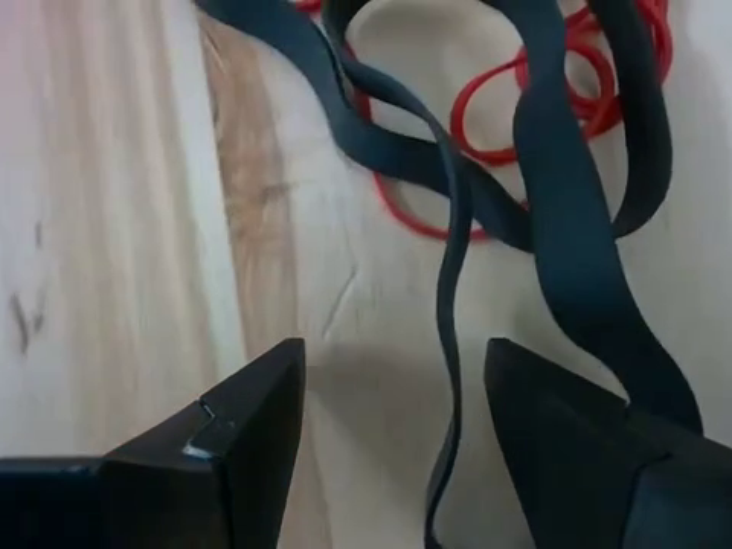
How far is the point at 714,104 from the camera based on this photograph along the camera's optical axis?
4.88 inches

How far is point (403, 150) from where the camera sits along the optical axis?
116 mm

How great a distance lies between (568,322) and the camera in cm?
11.0

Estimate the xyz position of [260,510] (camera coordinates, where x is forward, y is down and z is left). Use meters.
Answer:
(0.072, 0.035, 0.016)

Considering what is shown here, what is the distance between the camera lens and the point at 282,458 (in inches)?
3.34

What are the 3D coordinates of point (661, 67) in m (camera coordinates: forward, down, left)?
(0.122, -0.051, -0.073)

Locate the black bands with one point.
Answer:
(555, 229)

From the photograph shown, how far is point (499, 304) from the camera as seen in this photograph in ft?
0.377

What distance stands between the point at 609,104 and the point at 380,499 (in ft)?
0.351

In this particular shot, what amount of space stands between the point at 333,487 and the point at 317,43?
10.4 cm

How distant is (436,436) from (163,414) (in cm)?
6.1

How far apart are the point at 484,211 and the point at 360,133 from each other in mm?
34

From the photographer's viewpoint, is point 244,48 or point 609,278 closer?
point 609,278

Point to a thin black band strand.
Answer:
(449,307)

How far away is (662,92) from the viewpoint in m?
0.124

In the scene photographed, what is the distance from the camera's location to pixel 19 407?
0.357ft

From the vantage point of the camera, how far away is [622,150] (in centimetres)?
12.1
